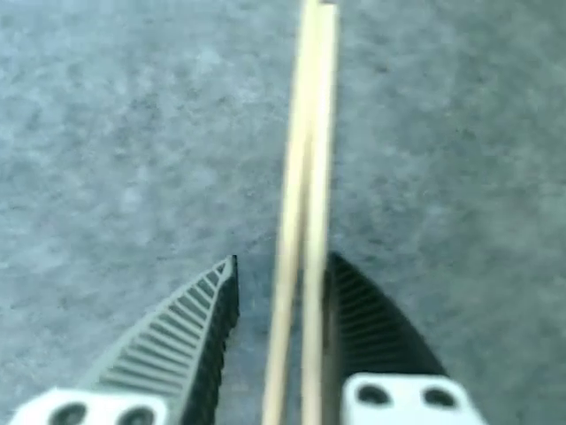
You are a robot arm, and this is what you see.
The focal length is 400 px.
What's the distance from my viewpoint to the surface at (372, 360) in millimetres? A rough figure will do. 86 mm
For this image, determine the depth of the surface at (419, 158). Give it in millimetres. A rough figure will do. 124 mm
What is the distance between the camera and the surface at (524, 32) in millimetres? A rough figure will do. 115 mm
nearer the camera? the surface at (135, 342) or the surface at (418, 295) the surface at (135, 342)
